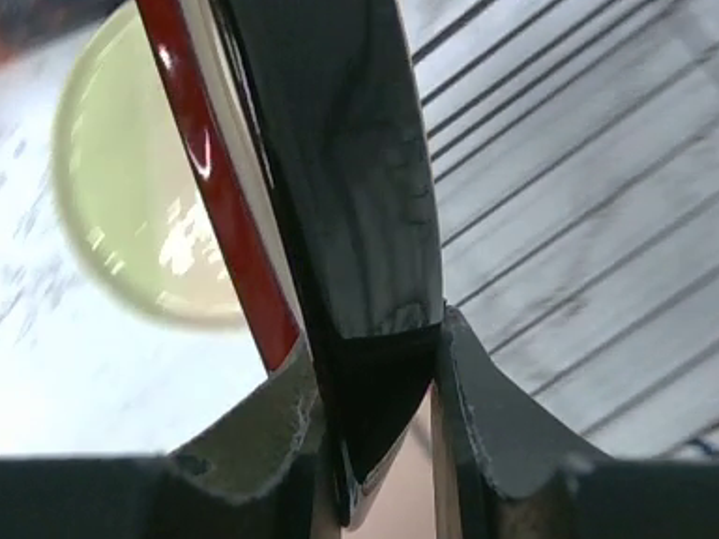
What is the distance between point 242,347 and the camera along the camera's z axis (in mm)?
445

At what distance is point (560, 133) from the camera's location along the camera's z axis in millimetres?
394

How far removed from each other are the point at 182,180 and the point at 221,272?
6.1 cm

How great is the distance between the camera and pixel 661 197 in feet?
1.253

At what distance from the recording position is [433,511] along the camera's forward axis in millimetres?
414

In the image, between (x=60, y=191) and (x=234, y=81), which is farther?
(x=60, y=191)

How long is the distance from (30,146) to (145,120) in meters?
0.086

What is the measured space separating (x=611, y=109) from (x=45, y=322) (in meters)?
0.368

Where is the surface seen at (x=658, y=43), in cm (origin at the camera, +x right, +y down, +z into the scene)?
(16.1, -12.2, 37.9)

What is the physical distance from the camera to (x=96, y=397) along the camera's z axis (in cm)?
47.2

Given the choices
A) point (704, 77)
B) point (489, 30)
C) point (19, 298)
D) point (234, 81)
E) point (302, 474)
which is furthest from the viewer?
point (19, 298)

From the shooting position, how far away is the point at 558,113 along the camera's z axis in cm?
39.3

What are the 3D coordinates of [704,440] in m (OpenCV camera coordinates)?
(0.180, 0.089, 0.376)

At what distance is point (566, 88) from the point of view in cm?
39.2

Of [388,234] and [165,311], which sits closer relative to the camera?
[388,234]

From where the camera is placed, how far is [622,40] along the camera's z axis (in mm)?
383

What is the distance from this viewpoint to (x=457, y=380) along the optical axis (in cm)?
10.2

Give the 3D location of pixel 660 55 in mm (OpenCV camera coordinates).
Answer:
(162, -115, 379)

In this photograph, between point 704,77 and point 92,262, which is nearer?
point 704,77

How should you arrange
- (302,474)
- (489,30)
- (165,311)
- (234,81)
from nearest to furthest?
(302,474) < (234,81) < (489,30) < (165,311)

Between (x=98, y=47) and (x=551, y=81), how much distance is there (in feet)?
0.906

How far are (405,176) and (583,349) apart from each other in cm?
30.6

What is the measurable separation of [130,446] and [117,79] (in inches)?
8.92
